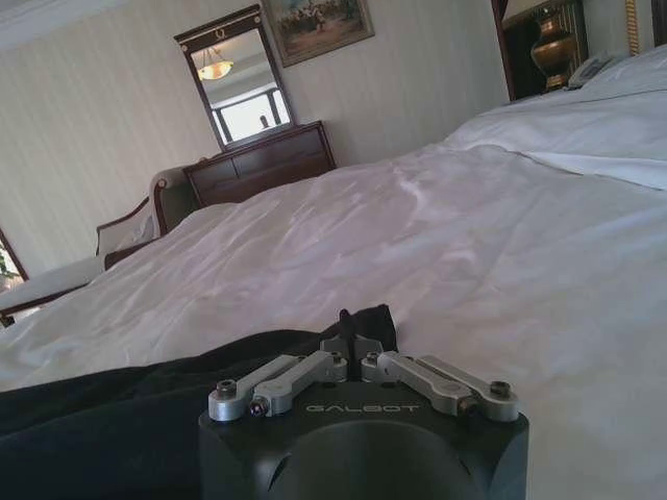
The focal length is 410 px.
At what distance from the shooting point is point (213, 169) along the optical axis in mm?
3223

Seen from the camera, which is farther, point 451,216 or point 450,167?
point 450,167

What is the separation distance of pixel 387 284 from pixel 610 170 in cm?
33.8

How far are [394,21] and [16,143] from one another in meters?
3.477

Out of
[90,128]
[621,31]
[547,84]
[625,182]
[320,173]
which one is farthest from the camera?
[90,128]

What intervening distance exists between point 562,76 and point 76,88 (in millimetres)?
3710

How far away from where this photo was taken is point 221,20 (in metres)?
3.288

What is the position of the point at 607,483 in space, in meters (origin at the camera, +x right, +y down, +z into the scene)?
(0.134, 0.111, 0.196)

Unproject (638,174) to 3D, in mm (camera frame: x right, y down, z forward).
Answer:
(362, -93, 475)

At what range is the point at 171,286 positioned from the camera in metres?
0.773

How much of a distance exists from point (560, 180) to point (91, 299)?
873 millimetres

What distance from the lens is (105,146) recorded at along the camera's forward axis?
363.8cm

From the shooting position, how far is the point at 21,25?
332.5cm

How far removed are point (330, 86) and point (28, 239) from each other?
3202mm

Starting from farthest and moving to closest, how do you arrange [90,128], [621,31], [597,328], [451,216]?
[90,128]
[621,31]
[451,216]
[597,328]

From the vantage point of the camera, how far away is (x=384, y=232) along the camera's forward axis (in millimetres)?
663

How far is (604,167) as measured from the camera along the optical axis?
0.540 m

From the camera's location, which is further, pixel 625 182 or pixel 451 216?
pixel 451 216

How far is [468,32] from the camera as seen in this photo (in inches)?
129.34

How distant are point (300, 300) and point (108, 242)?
380.0 cm

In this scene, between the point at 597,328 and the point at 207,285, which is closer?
the point at 597,328

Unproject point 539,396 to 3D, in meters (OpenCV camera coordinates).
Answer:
(0.132, 0.090, 0.255)

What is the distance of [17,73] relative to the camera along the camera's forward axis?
347.0 centimetres
